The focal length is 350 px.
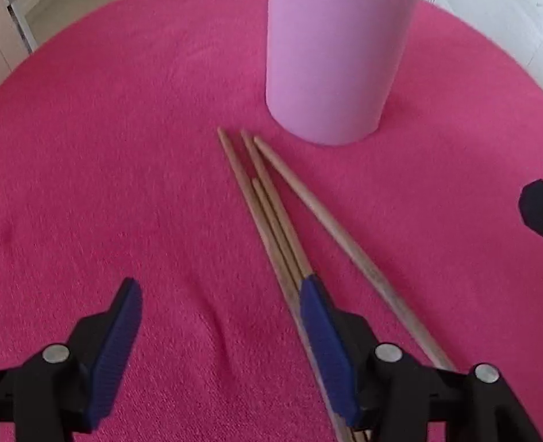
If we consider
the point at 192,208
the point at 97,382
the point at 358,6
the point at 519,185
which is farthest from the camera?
the point at 519,185

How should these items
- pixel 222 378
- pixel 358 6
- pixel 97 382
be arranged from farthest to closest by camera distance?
pixel 222 378 → pixel 358 6 → pixel 97 382

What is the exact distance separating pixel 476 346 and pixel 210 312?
0.147 m

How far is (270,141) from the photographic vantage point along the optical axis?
217 mm

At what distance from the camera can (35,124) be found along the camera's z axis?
0.696 ft

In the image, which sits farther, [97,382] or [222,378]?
[222,378]

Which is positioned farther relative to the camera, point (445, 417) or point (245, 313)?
point (245, 313)

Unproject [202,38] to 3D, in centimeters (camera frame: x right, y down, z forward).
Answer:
(-5.4, -15.3, 26.4)

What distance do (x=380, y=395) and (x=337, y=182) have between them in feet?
0.481

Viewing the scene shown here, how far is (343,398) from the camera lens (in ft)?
0.261

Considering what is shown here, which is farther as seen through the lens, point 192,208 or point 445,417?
point 192,208

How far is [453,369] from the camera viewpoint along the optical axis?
0.157 m

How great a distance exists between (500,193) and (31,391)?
0.884 ft

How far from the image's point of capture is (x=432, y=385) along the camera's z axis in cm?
7.8

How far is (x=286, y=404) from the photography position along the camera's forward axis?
0.149 metres

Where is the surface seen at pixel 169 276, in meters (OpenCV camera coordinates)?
(-0.051, 0.029, 0.172)

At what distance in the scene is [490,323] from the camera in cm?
17.0

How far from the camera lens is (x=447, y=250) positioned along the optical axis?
19.0cm

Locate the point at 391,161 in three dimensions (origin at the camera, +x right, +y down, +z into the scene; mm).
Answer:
(77, -37, 216)

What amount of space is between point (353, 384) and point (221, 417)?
9.3 cm

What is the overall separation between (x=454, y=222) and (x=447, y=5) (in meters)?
0.890

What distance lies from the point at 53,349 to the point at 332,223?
149mm

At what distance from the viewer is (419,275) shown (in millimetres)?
182
